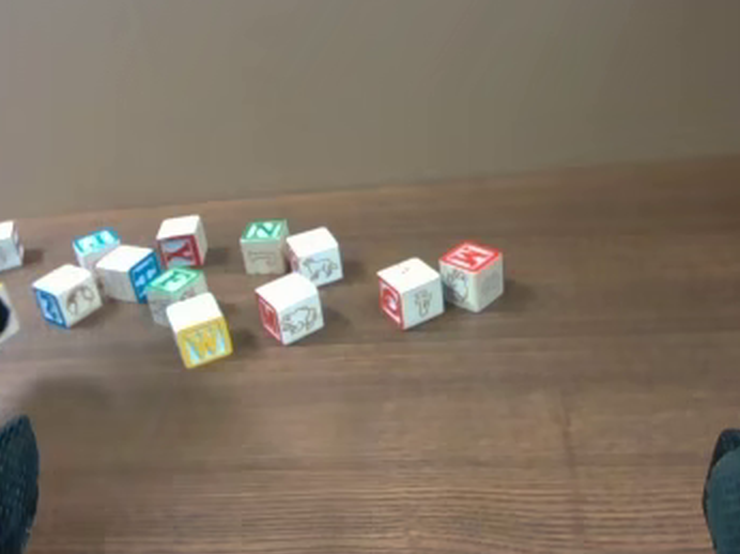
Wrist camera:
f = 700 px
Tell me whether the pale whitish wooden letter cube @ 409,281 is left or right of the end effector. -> Right
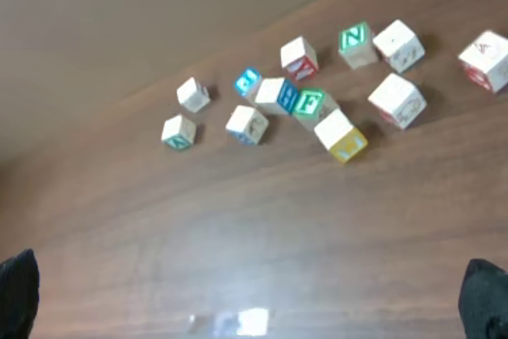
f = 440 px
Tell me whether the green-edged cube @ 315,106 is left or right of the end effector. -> Right
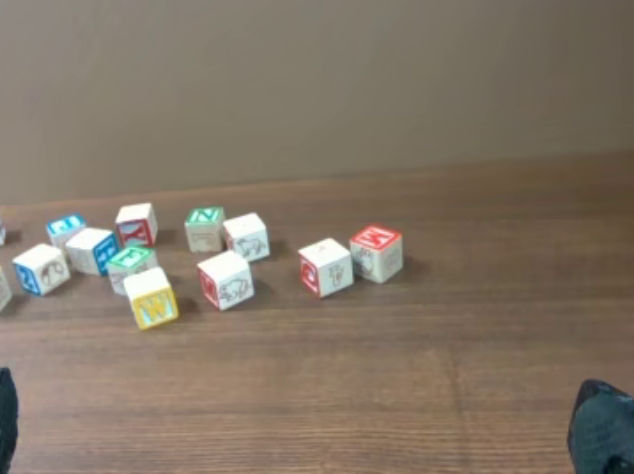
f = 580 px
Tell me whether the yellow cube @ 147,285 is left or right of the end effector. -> Left
